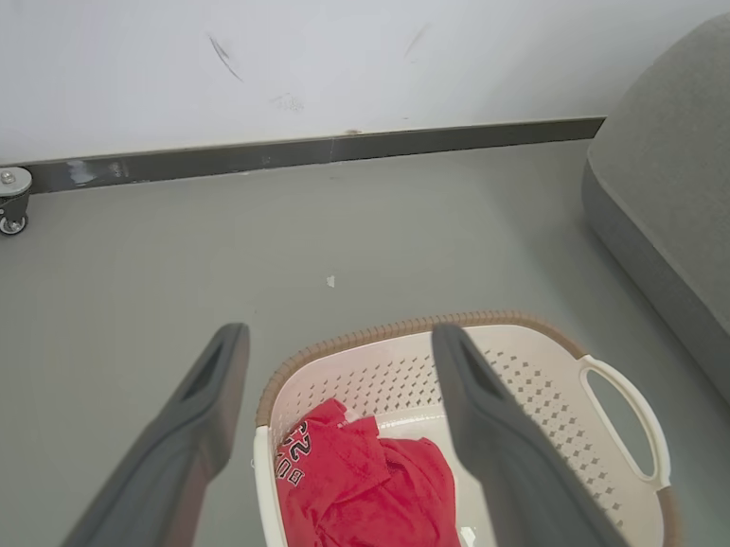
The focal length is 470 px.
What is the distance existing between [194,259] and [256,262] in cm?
7.6

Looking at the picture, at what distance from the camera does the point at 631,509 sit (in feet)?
1.17

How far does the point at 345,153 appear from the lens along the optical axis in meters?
0.74

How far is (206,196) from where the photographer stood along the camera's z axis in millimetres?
651

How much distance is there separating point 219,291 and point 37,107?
0.30 meters

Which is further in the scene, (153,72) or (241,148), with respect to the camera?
(241,148)

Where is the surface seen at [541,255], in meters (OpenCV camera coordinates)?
(0.257, -0.027, 0.696)

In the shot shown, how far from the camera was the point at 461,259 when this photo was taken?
0.66 metres

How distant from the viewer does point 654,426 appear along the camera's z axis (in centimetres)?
34.7

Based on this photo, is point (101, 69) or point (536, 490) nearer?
point (536, 490)

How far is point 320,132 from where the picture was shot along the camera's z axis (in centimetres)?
69.7

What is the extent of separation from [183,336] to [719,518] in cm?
60.6

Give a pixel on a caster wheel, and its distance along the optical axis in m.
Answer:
[2,215], 0.528 m

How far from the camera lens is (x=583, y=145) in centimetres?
89.9

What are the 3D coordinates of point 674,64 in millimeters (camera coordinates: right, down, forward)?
(348, -235, 526)

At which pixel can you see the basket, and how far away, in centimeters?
(548,399), 43.1 centimeters

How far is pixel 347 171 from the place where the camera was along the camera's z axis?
0.74m

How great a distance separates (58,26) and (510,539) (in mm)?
603

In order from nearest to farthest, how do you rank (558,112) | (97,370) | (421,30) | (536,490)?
(536,490) < (97,370) < (421,30) < (558,112)
